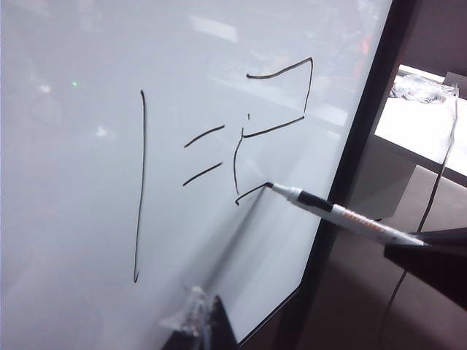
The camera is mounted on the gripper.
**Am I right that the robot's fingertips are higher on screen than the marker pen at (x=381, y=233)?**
No

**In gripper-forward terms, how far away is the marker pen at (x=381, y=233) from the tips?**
About 5 inches

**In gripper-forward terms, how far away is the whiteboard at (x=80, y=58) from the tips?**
About 3 inches

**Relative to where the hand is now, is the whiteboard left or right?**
Left

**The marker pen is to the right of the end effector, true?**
Yes

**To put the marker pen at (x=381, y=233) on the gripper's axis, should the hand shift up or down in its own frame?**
Down

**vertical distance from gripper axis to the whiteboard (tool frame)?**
Up: 2 inches

